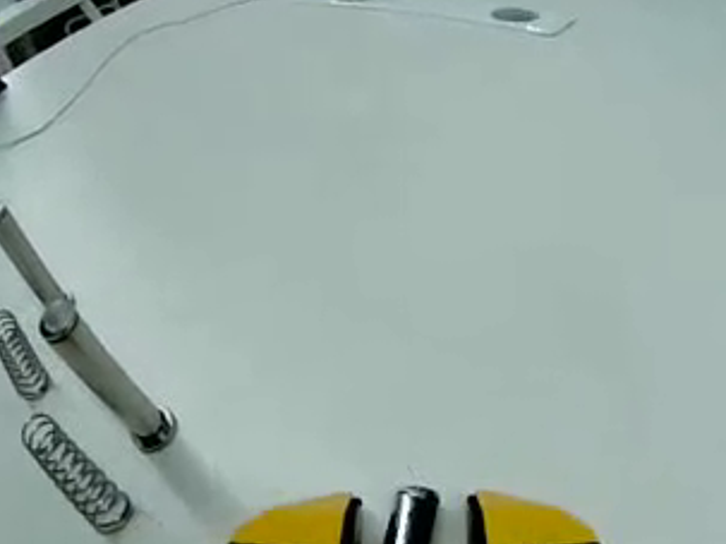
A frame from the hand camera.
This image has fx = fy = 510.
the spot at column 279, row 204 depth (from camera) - 0.224 meters
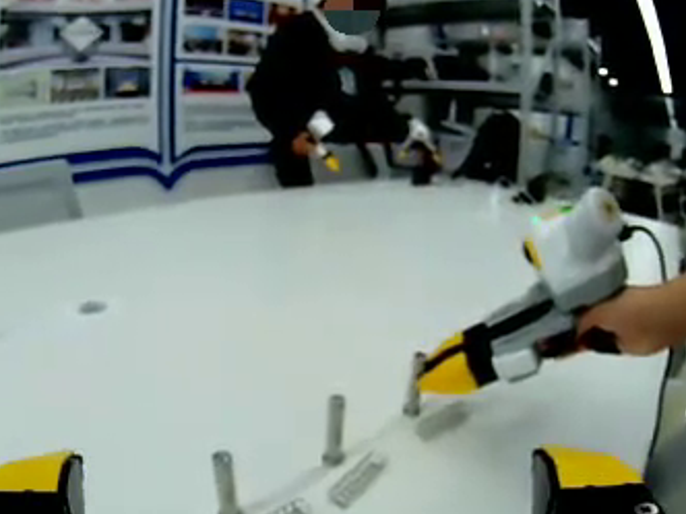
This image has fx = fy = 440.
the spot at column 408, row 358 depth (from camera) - 0.456 meters
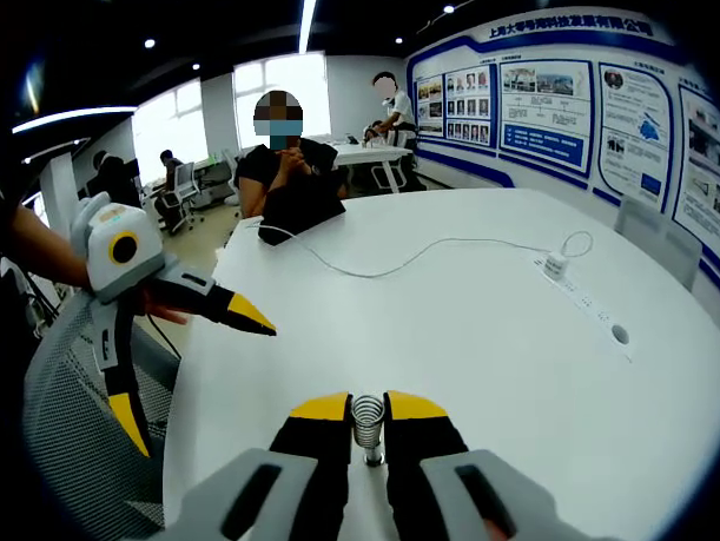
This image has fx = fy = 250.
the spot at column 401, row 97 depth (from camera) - 2.129 meters
